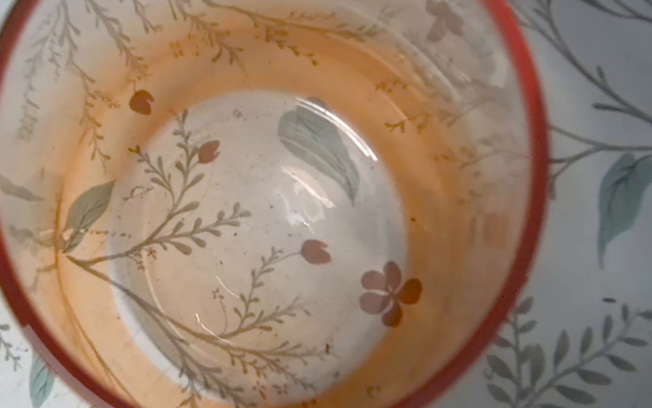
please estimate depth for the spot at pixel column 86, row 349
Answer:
5.5 in
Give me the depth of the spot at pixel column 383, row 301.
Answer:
6.0 in
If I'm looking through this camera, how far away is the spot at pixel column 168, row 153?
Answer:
6.1 in
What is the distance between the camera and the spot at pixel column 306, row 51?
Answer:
6.5 in
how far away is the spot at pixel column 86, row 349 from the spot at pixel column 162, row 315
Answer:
0.9 in
